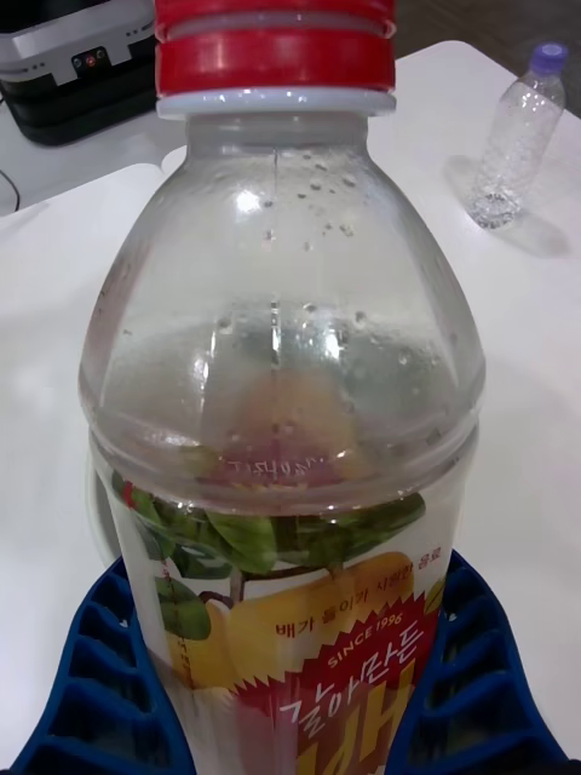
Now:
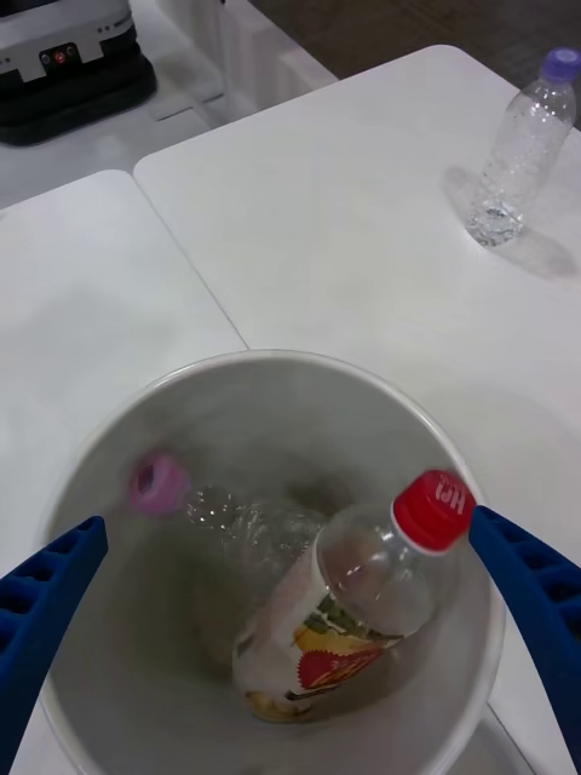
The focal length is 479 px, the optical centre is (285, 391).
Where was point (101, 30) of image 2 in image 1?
[129, 34]
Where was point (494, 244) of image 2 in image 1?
[493, 226]
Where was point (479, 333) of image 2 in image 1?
[477, 308]
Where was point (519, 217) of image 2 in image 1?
[517, 200]
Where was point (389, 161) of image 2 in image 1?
[397, 151]
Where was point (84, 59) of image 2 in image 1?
[113, 62]
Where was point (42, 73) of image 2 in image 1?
[74, 76]
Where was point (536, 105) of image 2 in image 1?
[527, 95]
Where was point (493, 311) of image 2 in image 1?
[490, 288]
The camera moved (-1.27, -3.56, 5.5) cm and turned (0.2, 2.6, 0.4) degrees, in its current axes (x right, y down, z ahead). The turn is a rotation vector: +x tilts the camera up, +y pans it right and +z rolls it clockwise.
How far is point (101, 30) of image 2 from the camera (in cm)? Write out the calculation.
In image 1: (129, 34)
Lens distortion: too large to triangulate
Depth ≈ 170.8 cm
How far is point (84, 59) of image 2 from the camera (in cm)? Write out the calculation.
In image 1: (113, 62)
Lens distortion: too large to triangulate
Depth ≈ 174.5 cm
